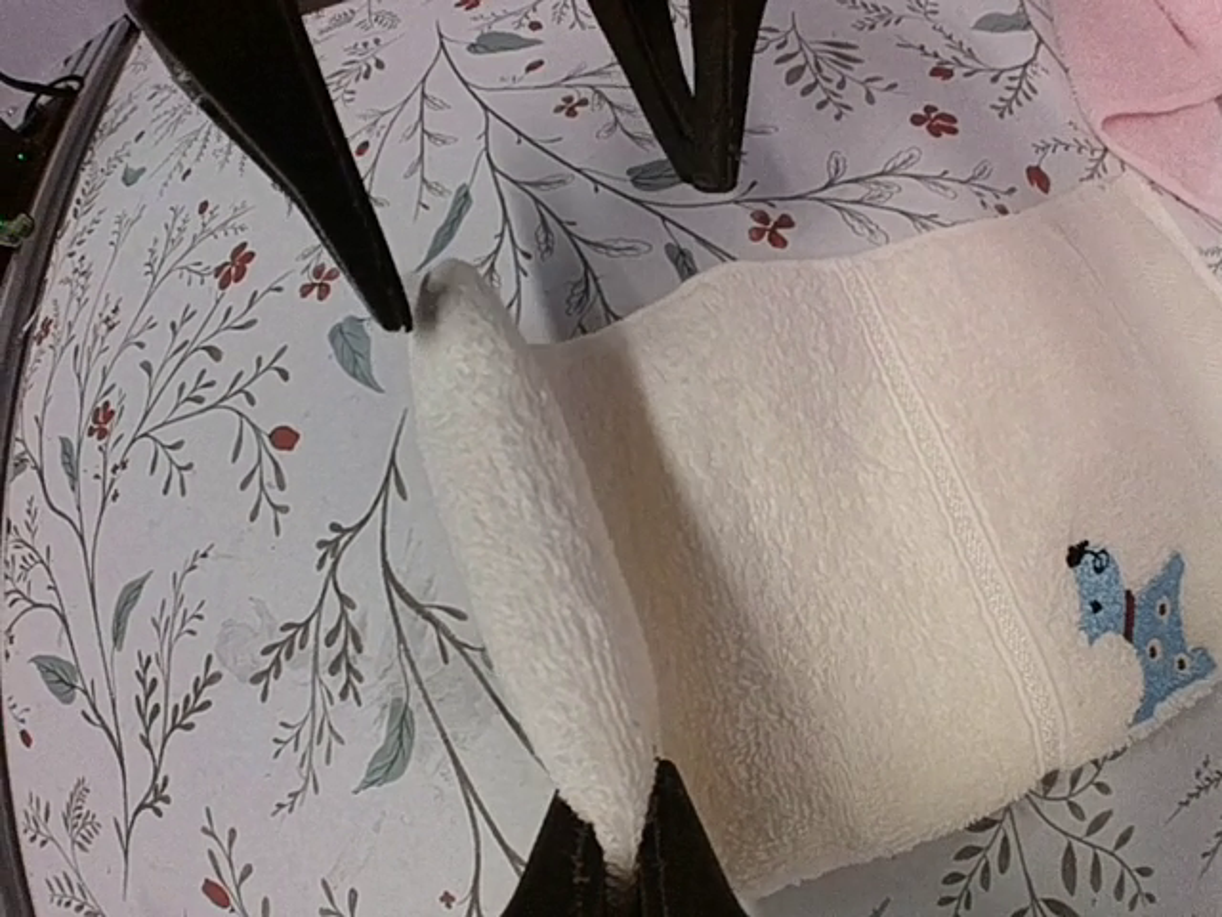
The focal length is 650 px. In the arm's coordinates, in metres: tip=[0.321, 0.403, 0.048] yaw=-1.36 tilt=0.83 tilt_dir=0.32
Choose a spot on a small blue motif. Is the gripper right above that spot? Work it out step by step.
Small blue motif: pixel (1148, 619)
Spot straight below the gripper: (622, 787)
Error right in the picture ≈ 0.113 m
Error up in the picture ≈ 0.019 m
Picture right, in the arm's axes = (cos(yaw), sin(yaw)) = (cos(-1.36), sin(-1.36)) = (0.209, -0.978)
Picture up, in the arm's axes = (-sin(yaw), cos(yaw)) = (0.978, 0.209)
Move = error right × picture right + error up × picture up = 0.113 × (0.209, -0.978) + 0.019 × (0.978, 0.209) = (0.042, -0.107) m
Target = tip + move = (0.321, 0.403) + (0.042, -0.107) = (0.363, 0.296) m
Distance to move = √(0.042² + (-0.107)²) = 0.115 m
Lined up (within 0.02 m)? 0.115 ≥ 0.02, so no
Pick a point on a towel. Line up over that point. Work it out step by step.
Towel: pixel (850, 535)
Spot straight below the gripper: (622, 787)
Error right in the picture ≈ 0.045 m
Error up in the picture ≈ 0.046 m
Picture right, in the arm's axes = (cos(yaw), sin(yaw)) = (cos(-1.36), sin(-1.36)) = (0.209, -0.978)
Picture up, in the arm's axes = (-sin(yaw), cos(yaw)) = (0.978, 0.209)
Move = error right × picture right + error up × picture up = 0.045 × (0.209, -0.978) + 0.046 × (0.978, 0.209) = (0.054, -0.034) m
Target = tip + move = (0.321, 0.403) + (0.054, -0.034) = (0.375, 0.369) m
Distance to move = √(0.054² + (-0.034)²) = 0.064 m
Already lined up (within 0.02 m)? 0.064 ≥ 0.02, so no
